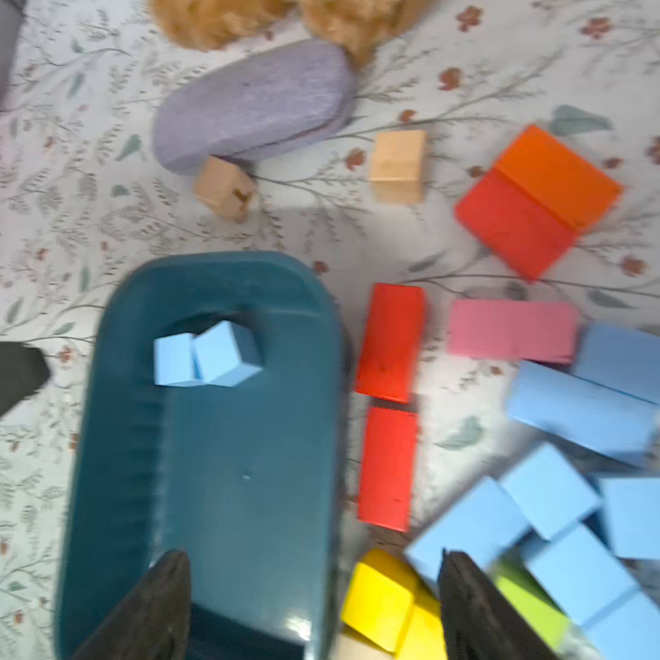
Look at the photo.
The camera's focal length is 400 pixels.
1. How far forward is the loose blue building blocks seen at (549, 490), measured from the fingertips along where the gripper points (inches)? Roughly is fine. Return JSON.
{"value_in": 3}
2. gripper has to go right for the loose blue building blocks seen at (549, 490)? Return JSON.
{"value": true}
